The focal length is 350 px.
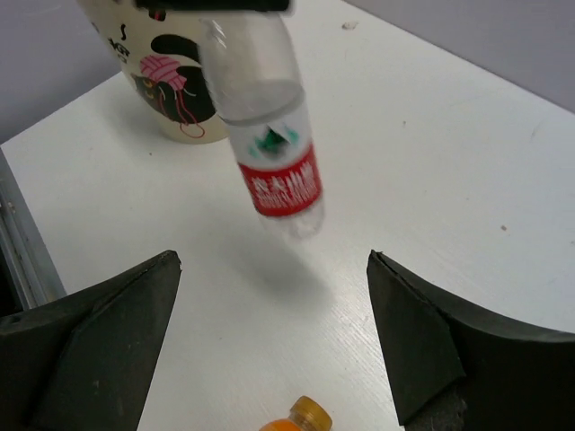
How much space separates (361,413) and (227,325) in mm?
176

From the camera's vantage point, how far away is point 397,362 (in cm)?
11.2

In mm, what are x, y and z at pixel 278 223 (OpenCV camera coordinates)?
(-8, 2, 302)

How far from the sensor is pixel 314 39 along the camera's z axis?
2.170 ft

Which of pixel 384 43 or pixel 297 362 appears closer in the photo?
pixel 297 362

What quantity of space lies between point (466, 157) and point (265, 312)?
342mm

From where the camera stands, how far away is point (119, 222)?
525 mm

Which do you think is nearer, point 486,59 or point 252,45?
point 252,45

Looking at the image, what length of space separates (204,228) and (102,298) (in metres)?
0.41

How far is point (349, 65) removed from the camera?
610 mm

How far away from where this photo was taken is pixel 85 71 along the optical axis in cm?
70.9

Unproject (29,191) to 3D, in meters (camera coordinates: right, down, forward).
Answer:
(-0.438, -0.049, 0.590)

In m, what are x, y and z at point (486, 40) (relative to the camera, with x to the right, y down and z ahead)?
(0.298, -0.270, 0.523)

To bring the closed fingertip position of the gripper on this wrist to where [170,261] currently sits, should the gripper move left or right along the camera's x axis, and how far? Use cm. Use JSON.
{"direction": "left", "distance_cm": 4.0}

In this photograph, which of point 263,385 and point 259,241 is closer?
point 263,385

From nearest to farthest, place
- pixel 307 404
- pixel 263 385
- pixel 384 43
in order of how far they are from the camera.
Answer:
pixel 307 404, pixel 263 385, pixel 384 43

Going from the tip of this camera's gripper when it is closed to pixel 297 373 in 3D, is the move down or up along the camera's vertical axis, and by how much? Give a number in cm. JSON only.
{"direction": "down", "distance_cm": 15.1}

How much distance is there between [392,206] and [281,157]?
251 millimetres

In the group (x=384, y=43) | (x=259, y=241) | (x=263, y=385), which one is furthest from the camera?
(x=384, y=43)

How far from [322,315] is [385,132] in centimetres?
28.9

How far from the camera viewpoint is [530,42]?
1.563 ft

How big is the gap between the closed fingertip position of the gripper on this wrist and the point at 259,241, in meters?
0.32

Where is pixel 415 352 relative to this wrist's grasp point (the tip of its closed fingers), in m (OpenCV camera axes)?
(0.042, 0.020, -0.052)

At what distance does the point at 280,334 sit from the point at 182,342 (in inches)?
4.70

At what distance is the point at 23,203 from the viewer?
1.896 ft

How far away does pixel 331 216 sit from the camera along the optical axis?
47.1 centimetres

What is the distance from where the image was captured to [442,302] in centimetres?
9.3
